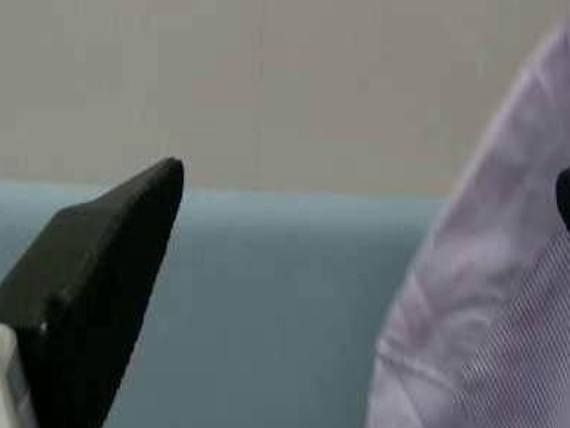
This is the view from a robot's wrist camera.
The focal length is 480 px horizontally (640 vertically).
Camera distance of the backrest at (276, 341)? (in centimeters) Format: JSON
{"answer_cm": 60.3}
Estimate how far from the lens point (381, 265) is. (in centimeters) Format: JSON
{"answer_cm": 62.2}
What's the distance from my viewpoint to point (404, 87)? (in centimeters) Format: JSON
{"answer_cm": 70.7}
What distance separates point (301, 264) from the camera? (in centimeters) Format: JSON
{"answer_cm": 60.1}
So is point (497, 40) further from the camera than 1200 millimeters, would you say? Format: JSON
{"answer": false}
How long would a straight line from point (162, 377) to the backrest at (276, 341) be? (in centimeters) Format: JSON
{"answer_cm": 13.7}
